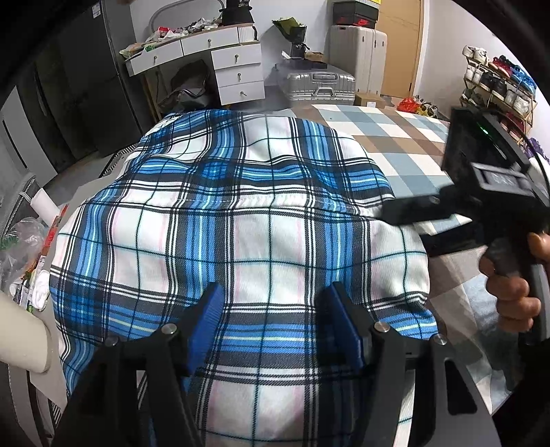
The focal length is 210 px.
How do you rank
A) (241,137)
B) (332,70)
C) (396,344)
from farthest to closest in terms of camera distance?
(332,70)
(241,137)
(396,344)

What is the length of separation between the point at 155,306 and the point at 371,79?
1803 mm

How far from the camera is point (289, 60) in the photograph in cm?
108.4

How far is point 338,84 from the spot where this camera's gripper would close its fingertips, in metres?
1.39

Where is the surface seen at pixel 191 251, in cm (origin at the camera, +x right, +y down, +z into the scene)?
(-5.0, 1.0, 12.5)

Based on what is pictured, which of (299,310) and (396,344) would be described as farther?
(299,310)

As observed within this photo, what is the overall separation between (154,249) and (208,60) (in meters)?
1.51

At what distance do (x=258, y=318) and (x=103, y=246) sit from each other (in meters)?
0.12

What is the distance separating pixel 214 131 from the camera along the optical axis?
0.601ft

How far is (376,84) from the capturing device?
1.19 meters

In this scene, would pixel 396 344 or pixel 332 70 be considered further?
pixel 332 70

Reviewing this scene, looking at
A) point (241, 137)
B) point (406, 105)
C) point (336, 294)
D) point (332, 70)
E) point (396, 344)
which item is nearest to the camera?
point (396, 344)

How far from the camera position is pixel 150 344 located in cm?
6.6

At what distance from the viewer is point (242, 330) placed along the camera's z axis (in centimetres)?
11.1

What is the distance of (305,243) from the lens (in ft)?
0.40

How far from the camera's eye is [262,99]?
4.378 ft

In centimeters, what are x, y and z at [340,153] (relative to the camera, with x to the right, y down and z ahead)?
(5.8, -7.1, 16.7)

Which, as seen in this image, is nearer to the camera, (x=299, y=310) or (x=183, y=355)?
(x=183, y=355)

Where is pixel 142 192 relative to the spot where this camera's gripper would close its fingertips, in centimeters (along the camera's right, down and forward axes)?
(-9.9, -6.8, 0.6)

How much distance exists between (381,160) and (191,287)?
237 millimetres

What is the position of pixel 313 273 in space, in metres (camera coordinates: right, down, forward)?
(0.023, 0.021, 0.119)

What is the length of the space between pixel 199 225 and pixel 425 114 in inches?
80.00

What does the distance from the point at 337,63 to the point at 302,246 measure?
1845 mm

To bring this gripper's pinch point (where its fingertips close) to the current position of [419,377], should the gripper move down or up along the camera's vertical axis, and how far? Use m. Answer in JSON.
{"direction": "down", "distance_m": 0.021}

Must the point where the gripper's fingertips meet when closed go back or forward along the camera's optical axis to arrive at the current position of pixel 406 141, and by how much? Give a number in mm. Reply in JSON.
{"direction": "forward", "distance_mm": 126}

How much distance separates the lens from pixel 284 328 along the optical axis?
11.2 centimetres

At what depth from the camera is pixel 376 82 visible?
1171 millimetres
